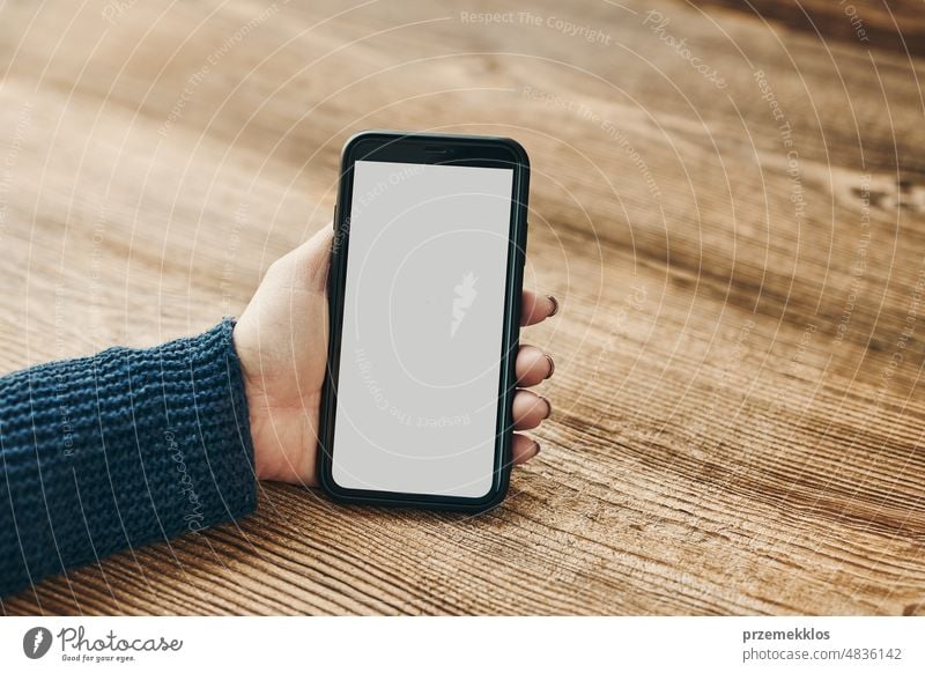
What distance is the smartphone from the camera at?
19.6 in.
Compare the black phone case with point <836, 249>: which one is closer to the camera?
the black phone case
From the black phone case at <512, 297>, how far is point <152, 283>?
Best guess: 7.2 in.
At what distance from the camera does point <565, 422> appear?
The depth is 20.4 in.
